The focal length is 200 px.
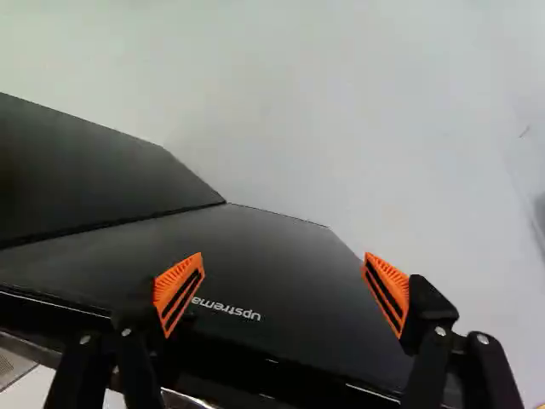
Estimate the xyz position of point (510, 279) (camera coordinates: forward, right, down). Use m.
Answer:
(0.904, 1.062, 0.306)

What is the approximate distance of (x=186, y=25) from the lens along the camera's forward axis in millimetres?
862

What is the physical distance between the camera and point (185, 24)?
861 mm

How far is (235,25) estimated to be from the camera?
0.85m

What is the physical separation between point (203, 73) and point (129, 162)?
22.98 inches

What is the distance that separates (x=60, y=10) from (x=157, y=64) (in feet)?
1.93

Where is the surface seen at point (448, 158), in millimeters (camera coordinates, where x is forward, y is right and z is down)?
(867, 723, -236)

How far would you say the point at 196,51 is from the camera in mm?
872

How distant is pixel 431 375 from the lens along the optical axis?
8.5cm

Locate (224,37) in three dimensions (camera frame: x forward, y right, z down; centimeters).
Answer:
(85.9, -24.0, -75.5)

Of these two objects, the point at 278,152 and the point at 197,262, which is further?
the point at 278,152

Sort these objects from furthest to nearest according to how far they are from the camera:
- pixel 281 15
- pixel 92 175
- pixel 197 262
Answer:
pixel 281 15 → pixel 92 175 → pixel 197 262

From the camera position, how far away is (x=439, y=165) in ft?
2.86

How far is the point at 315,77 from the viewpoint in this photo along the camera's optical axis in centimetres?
85.8

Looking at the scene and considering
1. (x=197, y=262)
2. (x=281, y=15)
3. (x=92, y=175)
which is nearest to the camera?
(x=197, y=262)

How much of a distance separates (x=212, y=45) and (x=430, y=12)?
0.93 metres

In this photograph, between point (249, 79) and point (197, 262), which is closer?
point (197, 262)

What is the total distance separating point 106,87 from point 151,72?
228 millimetres

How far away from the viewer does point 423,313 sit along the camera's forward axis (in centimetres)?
11.2

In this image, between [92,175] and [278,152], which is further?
[278,152]

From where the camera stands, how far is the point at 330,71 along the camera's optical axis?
852mm

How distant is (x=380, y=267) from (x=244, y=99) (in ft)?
3.07

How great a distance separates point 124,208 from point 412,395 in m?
0.45
